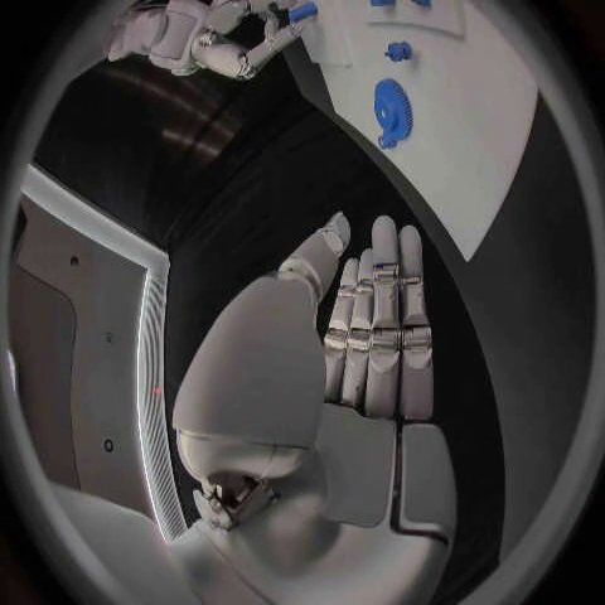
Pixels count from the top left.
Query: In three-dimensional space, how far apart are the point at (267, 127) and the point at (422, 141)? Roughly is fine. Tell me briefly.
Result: The point at (267, 127) and the point at (422, 141) are 171 cm apart.
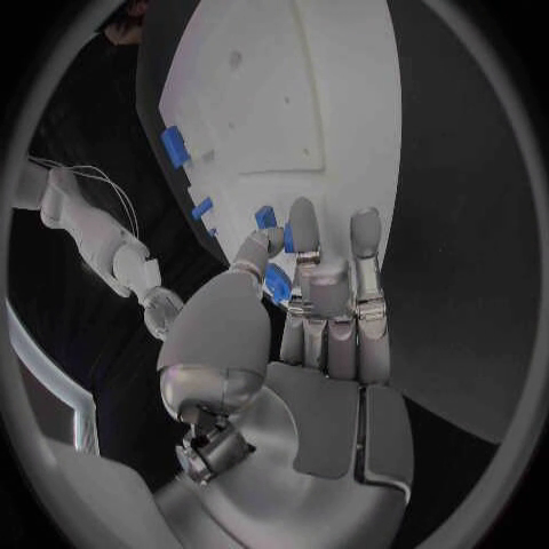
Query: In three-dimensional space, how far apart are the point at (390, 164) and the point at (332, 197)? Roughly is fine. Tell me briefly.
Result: The point at (390, 164) and the point at (332, 197) are 5 cm apart.
